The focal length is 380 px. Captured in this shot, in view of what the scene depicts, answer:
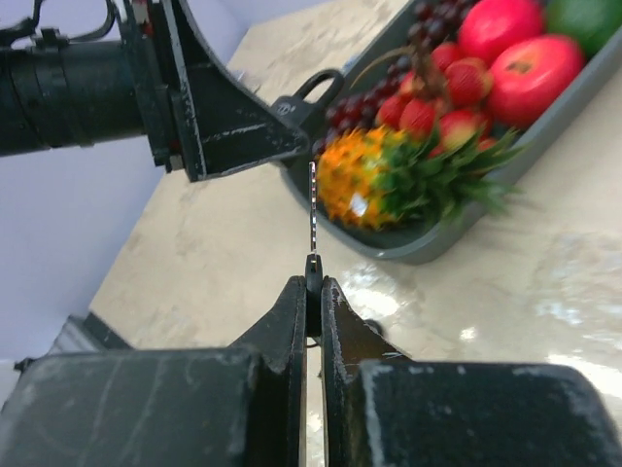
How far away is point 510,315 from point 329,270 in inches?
7.57

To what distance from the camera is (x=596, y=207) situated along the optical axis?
30.8cm

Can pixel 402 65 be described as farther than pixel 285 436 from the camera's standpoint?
Yes

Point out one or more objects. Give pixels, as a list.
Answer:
- key (313, 208)

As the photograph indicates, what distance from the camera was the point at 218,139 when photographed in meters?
0.232

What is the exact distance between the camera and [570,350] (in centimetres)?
27.7

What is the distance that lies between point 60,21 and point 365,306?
2.317 feet

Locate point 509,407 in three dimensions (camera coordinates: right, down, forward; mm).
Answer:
(16, 14, 31)

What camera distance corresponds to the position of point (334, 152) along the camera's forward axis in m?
0.360

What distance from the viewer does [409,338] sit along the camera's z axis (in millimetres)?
349

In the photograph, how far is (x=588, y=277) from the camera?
29.0cm

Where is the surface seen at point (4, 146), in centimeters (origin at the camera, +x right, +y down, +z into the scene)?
(-16.9, -5.0, 20.3)

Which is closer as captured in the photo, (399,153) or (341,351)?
(341,351)

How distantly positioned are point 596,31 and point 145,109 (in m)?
0.361

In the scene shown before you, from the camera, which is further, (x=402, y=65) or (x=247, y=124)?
(x=402, y=65)

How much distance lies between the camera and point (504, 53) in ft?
1.105

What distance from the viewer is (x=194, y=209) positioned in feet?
2.157

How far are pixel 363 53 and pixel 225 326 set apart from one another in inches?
15.06
